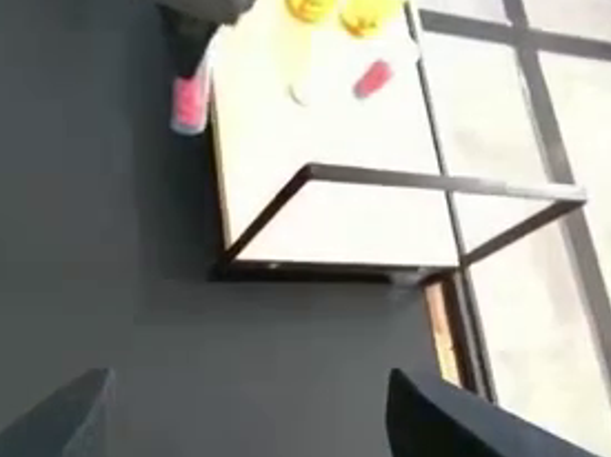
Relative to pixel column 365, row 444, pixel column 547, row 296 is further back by 1300 mm.
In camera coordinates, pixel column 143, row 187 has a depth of 563 mm.
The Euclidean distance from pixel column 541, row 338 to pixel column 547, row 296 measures 119 mm.
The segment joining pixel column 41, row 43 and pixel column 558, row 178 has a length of 1702 mm.
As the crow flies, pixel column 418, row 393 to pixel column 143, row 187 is 491 mm.
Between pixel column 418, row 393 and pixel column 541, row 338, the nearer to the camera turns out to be pixel column 418, row 393.
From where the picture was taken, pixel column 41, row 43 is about 575 mm away.
